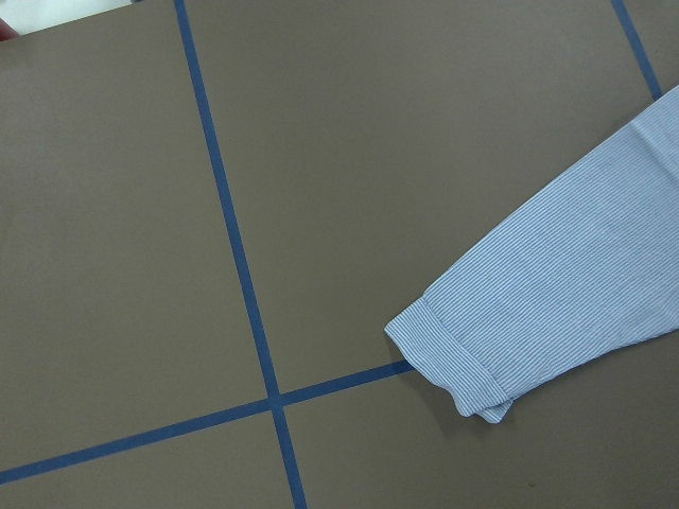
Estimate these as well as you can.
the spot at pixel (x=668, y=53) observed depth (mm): 452
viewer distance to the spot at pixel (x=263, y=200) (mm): 442
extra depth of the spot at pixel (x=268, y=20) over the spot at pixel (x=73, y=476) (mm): 62
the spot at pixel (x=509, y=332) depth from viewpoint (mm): 412
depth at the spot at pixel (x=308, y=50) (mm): 464
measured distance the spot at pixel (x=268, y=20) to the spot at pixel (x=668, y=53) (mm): 374
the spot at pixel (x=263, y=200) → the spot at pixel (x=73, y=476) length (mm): 281
